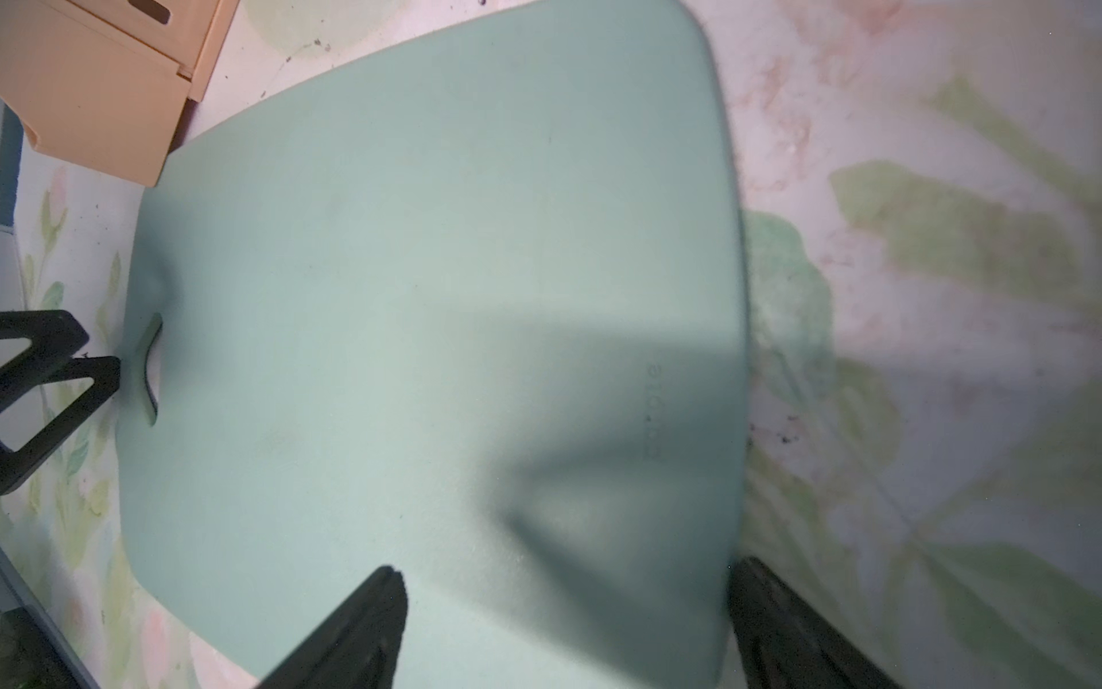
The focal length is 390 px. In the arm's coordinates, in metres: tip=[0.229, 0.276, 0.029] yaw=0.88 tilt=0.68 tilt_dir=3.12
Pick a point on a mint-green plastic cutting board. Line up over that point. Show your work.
Mint-green plastic cutting board: pixel (438, 266)
Where the gripper would land: (584, 560)
Offset right in the picture ≈ -0.050 m
Offset up in the picture ≈ 0.078 m
Picture right, in the arm's axes = (cos(yaw), sin(yaw)) = (cos(0.88), sin(0.88)) = (0.637, 0.771)
Picture up, in the arm's axes = (-sin(yaw), cos(yaw)) = (-0.771, 0.637)
Move = offset right × picture right + offset up × picture up = -0.050 × (0.637, 0.771) + 0.078 × (-0.771, 0.637) = (-0.092, 0.011) m
New position = tip + move = (0.229, 0.276) + (-0.092, 0.011) = (0.137, 0.287) m
Distance to move = √((-0.092)² + 0.011²) = 0.093 m
Already lined up (within 0.02 m)? 0.093 ≥ 0.02, so no
